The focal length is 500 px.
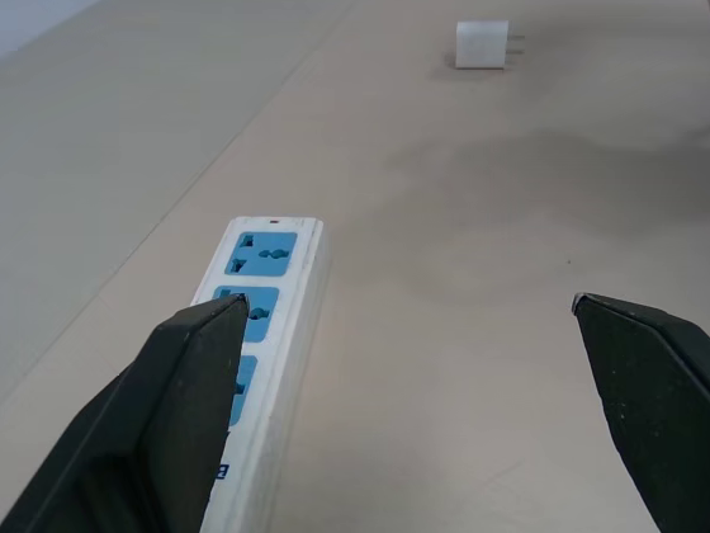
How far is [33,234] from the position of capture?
0.34 metres

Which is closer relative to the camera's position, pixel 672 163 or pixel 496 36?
pixel 672 163

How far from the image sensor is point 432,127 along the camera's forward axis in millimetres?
382

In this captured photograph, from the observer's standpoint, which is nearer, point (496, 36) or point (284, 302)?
point (284, 302)

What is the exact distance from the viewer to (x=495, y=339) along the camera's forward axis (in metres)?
0.24

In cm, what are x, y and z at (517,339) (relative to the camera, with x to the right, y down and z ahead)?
(8.0, 3.6, 24.3)

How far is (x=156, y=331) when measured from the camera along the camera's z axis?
7.7 centimetres

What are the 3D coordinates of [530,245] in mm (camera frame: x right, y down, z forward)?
(101, -12, 285)

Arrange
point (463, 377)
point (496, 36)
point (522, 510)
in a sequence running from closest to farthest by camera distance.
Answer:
point (522, 510) < point (463, 377) < point (496, 36)

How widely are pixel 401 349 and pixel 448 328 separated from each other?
0.03m

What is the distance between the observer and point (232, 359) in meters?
0.09

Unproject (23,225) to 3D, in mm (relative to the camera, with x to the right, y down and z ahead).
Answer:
(-231, -29, 349)

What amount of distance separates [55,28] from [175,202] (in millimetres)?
450

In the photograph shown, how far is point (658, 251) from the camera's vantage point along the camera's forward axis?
0.27m

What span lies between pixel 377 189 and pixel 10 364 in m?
0.23

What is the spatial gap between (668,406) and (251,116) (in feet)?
1.32

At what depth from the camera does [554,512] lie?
0.618ft

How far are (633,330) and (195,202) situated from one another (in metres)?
0.31

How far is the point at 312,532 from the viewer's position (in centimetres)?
19.2

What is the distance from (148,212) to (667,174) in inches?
13.58

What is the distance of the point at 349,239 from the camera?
0.31 metres

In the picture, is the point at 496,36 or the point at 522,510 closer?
the point at 522,510

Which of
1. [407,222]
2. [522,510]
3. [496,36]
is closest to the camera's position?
[522,510]
